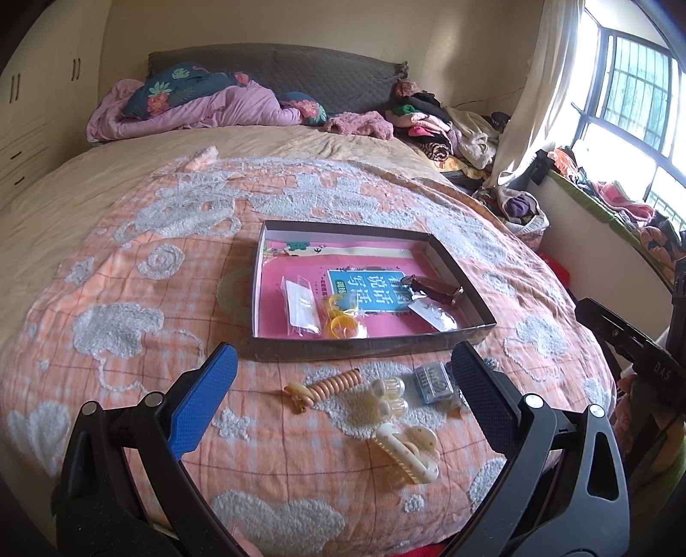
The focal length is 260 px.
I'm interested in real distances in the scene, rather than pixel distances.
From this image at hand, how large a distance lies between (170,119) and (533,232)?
2.19 metres

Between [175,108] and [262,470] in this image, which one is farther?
[175,108]

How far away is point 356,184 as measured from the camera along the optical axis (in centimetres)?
70.4

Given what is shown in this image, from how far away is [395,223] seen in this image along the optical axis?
0.56 meters

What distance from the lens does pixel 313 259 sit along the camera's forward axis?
39.9cm

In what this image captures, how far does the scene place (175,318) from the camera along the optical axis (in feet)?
0.86

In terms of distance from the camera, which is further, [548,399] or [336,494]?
[548,399]

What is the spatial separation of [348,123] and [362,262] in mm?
1286

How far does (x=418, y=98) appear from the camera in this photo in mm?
1673

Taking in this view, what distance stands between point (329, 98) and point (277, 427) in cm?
210.1

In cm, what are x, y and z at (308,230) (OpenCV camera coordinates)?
(-5.5, -7.0, 42.3)

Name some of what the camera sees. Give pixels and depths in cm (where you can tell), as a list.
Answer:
- bedspread [129, 300]: 26.4 cm
- coiled hair tie [330, 384]
- clear packet [302, 306]

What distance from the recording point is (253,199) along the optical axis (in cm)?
52.0

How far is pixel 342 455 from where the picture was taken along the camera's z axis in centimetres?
19.8

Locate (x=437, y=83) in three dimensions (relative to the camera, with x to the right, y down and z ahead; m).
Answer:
(0.866, -1.736, 1.844)

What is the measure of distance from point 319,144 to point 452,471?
117.9 cm

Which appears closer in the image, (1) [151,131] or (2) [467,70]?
(1) [151,131]

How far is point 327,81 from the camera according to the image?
1632mm
